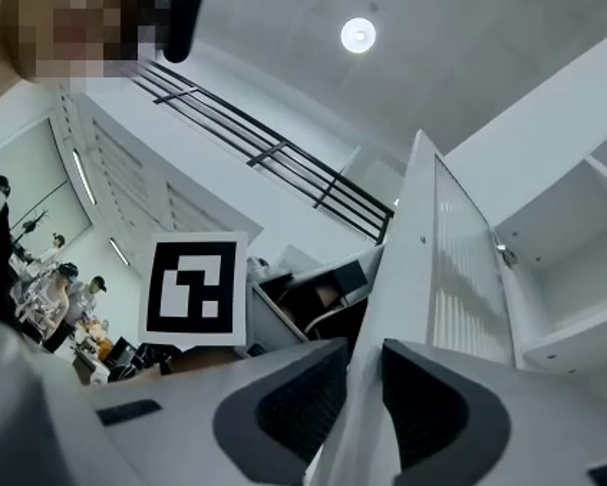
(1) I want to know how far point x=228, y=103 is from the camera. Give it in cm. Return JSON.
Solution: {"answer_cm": 284.3}
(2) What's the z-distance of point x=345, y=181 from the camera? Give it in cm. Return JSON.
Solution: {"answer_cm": 267.8}
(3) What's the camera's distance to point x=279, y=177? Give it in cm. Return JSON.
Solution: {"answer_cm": 237.5}
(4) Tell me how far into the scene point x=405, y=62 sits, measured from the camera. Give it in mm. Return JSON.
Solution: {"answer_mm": 2849}
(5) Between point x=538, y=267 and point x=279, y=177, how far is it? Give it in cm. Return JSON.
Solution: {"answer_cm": 233.9}
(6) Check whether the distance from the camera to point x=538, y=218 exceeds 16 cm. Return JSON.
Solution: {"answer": true}
